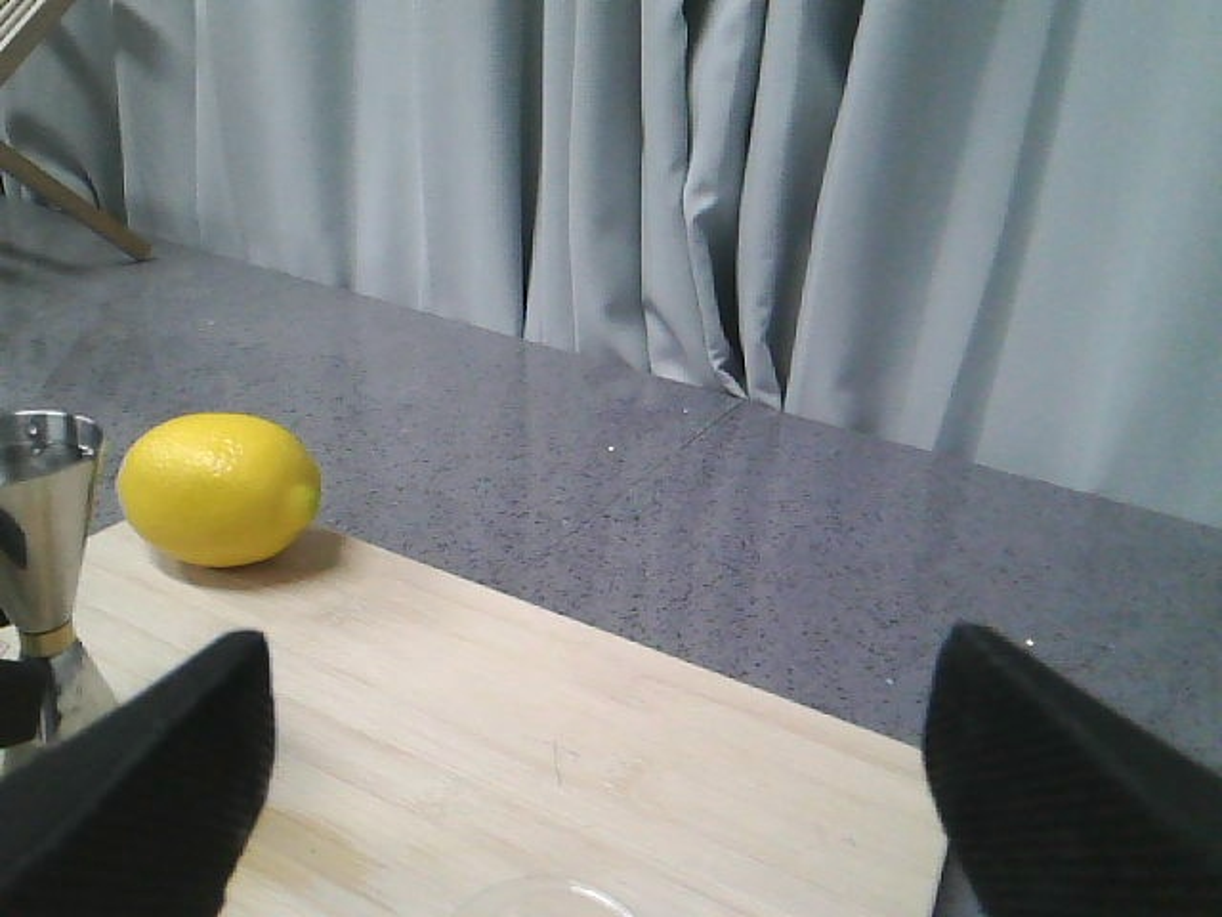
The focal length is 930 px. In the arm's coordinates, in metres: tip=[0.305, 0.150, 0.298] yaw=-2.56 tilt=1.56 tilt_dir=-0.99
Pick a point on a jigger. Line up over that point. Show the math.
Jigger: at (79, 692)
Where the gripper would land: below the picture
Gap right in the picture: about -0.152 m
Gap up in the picture: about 0.135 m
Picture right, in the arm's axes = (cos(yaw), sin(yaw)) = (cos(-2.56), sin(-2.56)) = (-0.836, -0.549)
Picture up, in the arm's axes = (-sin(yaw), cos(yaw)) = (0.549, -0.836)
Move = gap right * picture right + gap up * picture up = -0.152 * (-0.836, -0.549) + 0.135 * (0.549, -0.836) = (0.201, -0.029) m
Target = tip + move = (0.305, 0.150) + (0.201, -0.029) = (0.506, 0.121) m
Distance to move = sqrt(0.201^2 + (-0.029)^2) = 0.203 m
Lined up before the move (within 0.02 m)? 0.203 >= 0.02, so no
